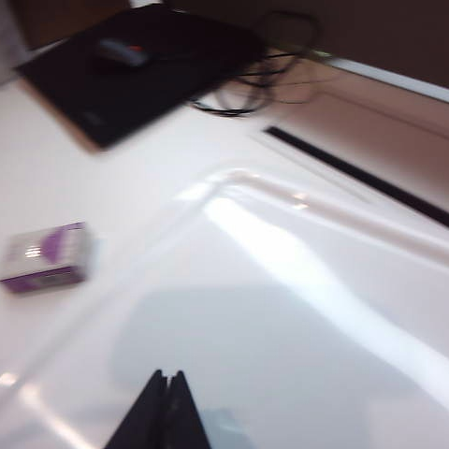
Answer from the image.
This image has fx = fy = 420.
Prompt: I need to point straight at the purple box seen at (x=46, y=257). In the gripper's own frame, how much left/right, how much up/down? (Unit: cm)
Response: Go 13.6 cm to the left and 13.4 cm down.

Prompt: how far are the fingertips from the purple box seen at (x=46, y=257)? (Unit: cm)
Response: Looks like 30.0 cm.

